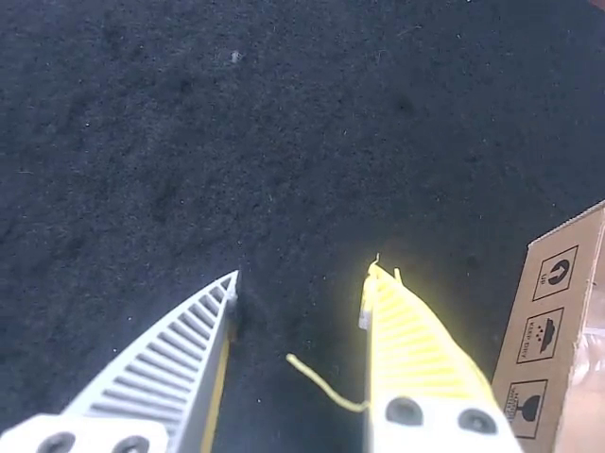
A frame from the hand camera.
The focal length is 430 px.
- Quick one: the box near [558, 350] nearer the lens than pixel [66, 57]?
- yes
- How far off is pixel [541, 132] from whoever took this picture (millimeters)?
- Approximately 256 mm.
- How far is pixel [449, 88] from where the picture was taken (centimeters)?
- Maybe 25.7 cm.
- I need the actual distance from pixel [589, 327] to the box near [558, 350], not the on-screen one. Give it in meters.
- Looks like 0.061 m.
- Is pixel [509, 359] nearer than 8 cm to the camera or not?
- no
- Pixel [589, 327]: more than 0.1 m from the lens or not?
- yes
